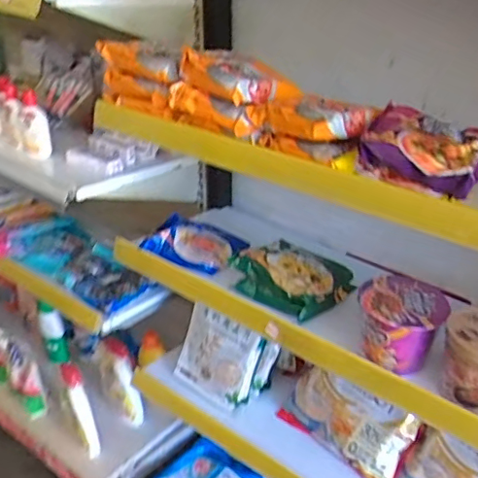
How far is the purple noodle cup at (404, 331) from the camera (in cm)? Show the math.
Endpoints: (402, 275), (402, 376)
Real size: about 14.8 cm
Size in the image = 376 - 275 = 101 px
Focal length: about 540 px
Distance = focal length * real size / size in the image = 540 * 14.8 / 101 = 79.1 cm
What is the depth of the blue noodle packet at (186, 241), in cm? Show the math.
Endpoints: (138, 243), (249, 246)
Real size: about 20.8 cm
Size in the image = sqrt((249 - 138)^2 + (246 - 243)^2) = 111 px
Distance = focal length * real size / size in the image = 540 * 20.8 / 111 = 101.2 cm
